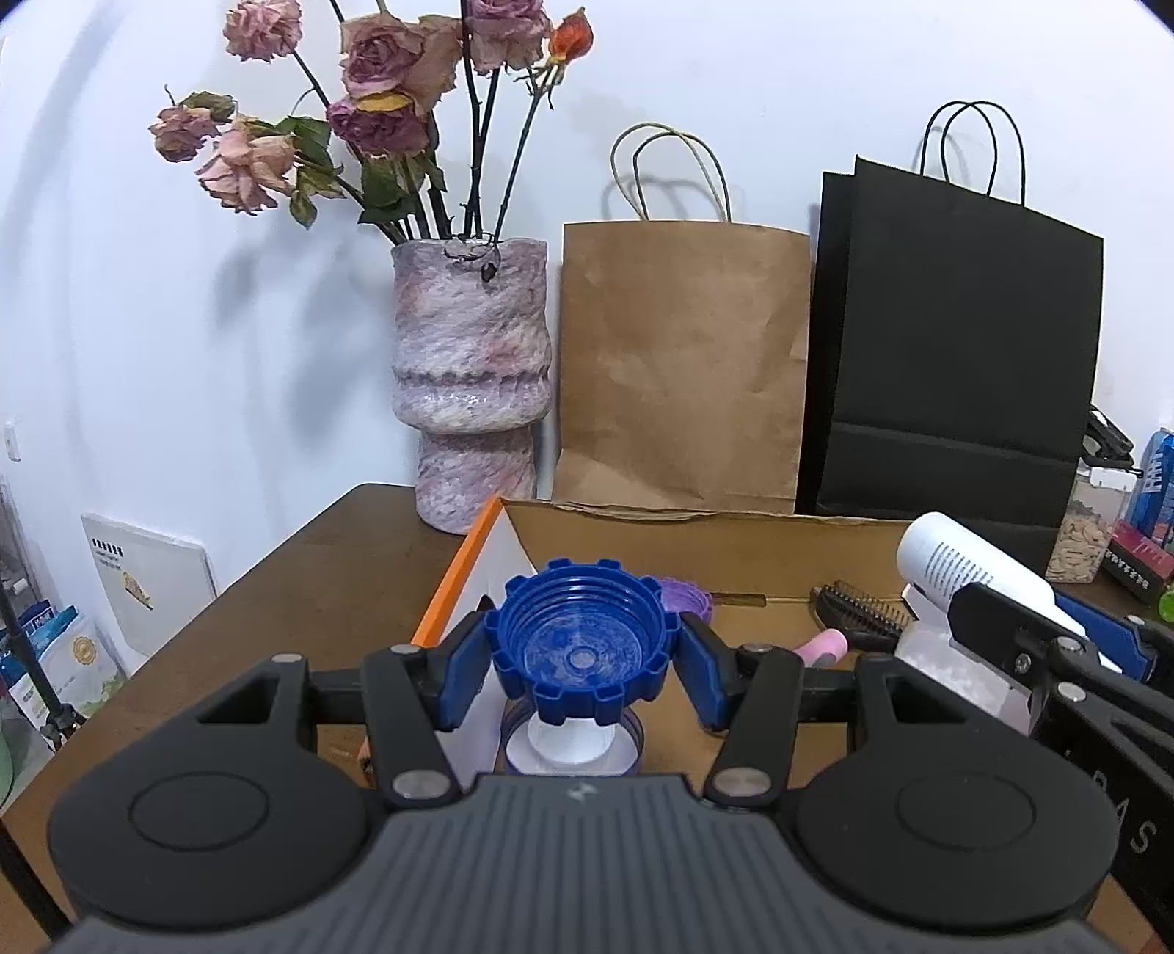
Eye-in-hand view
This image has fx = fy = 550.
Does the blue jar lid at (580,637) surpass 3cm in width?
yes
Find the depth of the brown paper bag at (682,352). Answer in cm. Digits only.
41.8
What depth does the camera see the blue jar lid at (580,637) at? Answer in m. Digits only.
0.148
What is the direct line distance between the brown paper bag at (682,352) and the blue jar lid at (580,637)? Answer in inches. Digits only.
12.5
